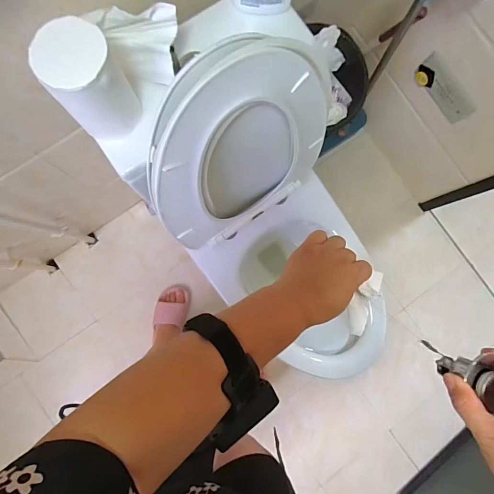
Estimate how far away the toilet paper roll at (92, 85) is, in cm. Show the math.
Opposite edges: (51, 20), (115, 139)
Physical size ≈ 16.5 cm
Apparent size = √((115 - 51)² + (139 - 20)²) = 135 px
Focal length ≈ 350 px
Distance from the camera = focal length × physical size / apparent size = 350 × 16.5 / 135 = 42.8 cm
